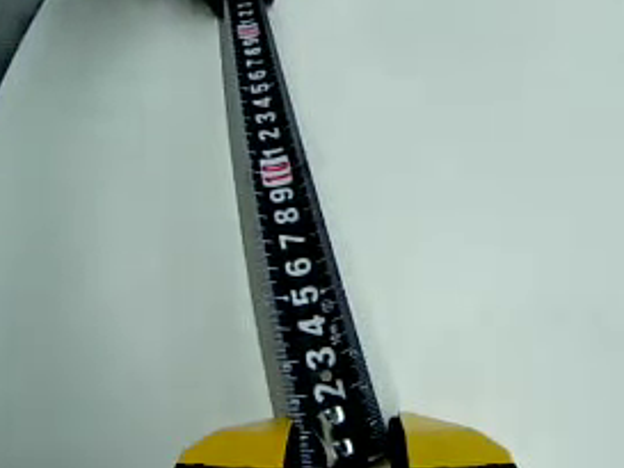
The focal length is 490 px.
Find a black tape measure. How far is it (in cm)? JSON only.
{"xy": [305, 316], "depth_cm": 13.3}
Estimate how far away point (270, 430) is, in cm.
9.6
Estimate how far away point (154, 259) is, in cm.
16.4
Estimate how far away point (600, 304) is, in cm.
14.5
